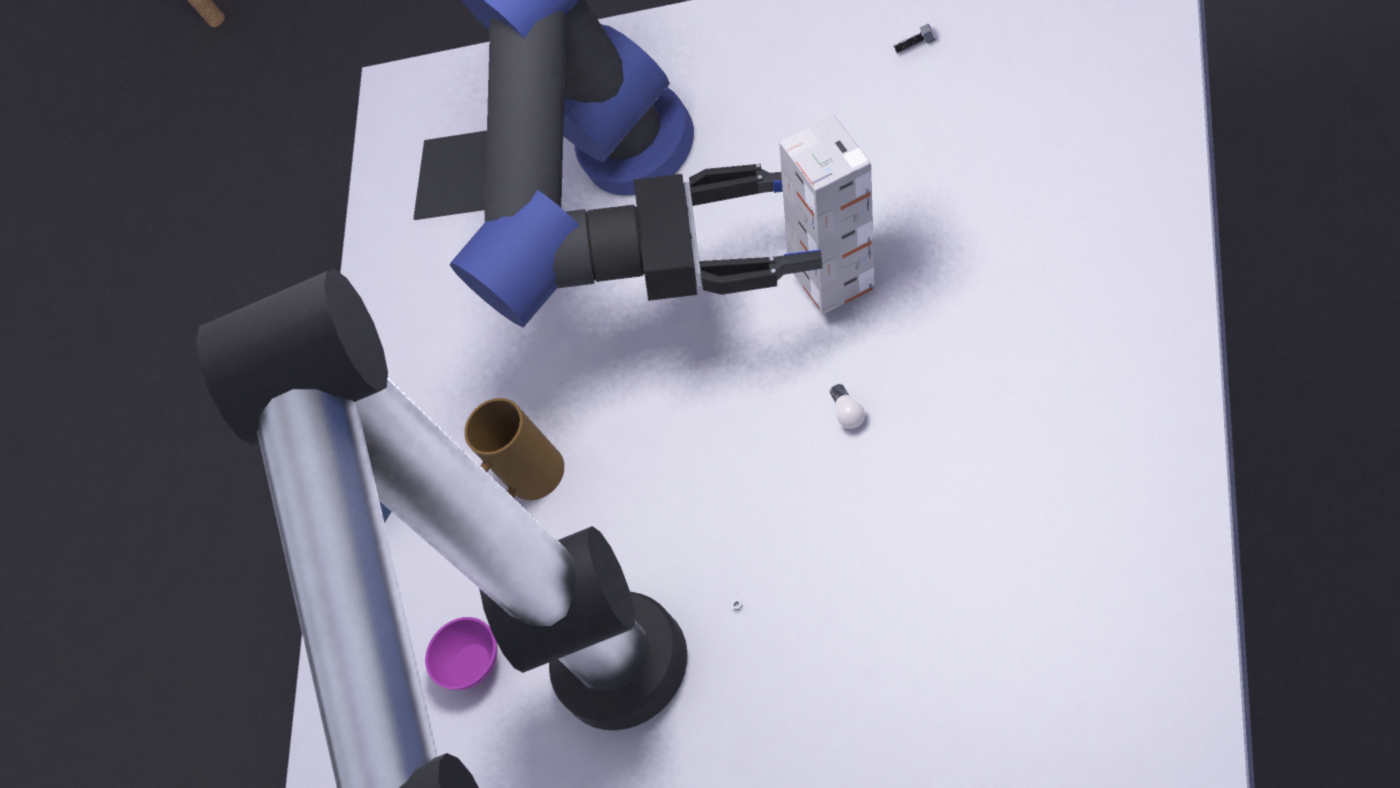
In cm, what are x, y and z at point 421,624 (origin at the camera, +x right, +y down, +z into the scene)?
(-29.3, 24.3, 304.7)

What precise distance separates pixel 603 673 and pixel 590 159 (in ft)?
2.126

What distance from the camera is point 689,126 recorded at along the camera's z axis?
3205mm

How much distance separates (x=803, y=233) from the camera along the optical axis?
116.01 inches

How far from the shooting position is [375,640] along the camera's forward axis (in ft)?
7.385

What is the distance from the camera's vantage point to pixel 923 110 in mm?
3121

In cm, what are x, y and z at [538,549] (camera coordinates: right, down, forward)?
(-14.9, 14.3, 266.0)

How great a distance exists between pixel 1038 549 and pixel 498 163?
2.188ft

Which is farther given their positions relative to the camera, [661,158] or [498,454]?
[661,158]

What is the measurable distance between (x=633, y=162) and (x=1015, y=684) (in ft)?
2.547

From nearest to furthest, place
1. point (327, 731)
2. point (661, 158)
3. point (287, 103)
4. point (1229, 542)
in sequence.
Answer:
point (327, 731) → point (1229, 542) → point (661, 158) → point (287, 103)

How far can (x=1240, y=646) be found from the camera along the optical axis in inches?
106.40

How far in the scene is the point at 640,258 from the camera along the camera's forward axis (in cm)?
292.5

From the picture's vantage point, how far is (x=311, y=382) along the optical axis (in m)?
2.280

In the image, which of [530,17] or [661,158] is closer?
[530,17]

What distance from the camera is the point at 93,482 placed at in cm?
413.9

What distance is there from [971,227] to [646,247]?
0.357 metres
